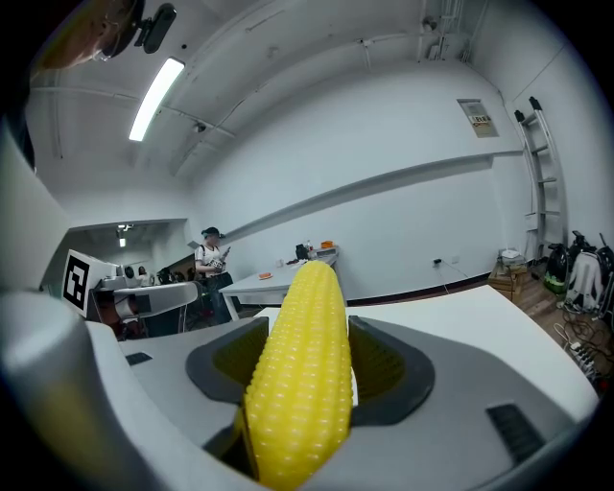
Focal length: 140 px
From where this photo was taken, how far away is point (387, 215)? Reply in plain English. The camera sees point (387, 215) at a depth of 148.4 cm.
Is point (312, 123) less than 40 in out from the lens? No
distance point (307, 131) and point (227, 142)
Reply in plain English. The distance from point (307, 131) to point (227, 142) is 153.9 cm.
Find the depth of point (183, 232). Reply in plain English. The distance between the lens and point (183, 232) is 282.2 cm.
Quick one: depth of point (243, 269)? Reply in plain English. From the viewpoint of this photo, point (243, 269) is 246.6 cm away.
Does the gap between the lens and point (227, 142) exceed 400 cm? No
